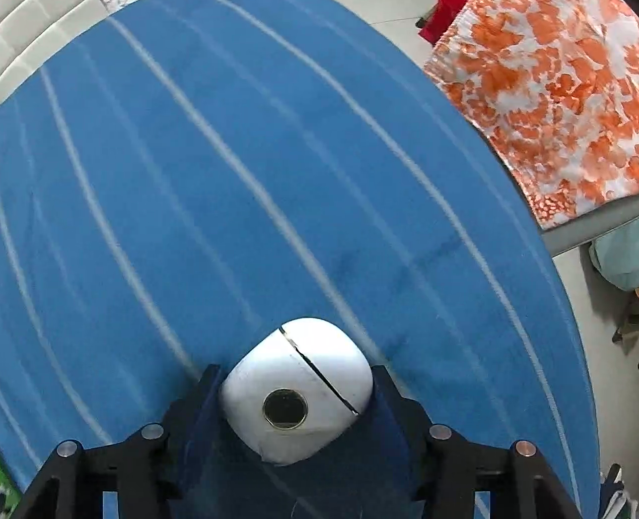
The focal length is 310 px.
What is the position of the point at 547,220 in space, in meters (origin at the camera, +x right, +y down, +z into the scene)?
(0.397, -0.080, 0.420)

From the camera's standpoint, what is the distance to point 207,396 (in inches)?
3.37

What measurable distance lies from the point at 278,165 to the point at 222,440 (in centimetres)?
12.1

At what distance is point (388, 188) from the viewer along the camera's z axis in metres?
0.133

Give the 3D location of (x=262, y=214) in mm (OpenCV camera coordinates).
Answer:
(-23, -19, 124)

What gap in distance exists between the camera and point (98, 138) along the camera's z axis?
4.85 inches

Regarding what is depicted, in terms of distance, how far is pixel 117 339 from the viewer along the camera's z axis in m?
0.107

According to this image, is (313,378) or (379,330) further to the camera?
(379,330)

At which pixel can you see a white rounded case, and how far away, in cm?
(298, 393), 9.0 cm

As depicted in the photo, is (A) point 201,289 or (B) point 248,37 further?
(B) point 248,37

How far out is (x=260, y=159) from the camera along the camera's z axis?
12.9 centimetres

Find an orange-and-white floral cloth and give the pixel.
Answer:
(571, 81)

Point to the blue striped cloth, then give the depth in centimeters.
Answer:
(248, 180), 12.7 centimeters

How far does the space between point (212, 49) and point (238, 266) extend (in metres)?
0.133

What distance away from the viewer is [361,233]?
12.7cm

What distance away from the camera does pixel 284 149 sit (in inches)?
5.16

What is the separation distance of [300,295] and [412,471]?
3.08 inches

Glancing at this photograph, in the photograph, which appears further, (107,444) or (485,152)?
(485,152)

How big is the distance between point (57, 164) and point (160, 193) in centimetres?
7.9

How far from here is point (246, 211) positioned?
124 millimetres
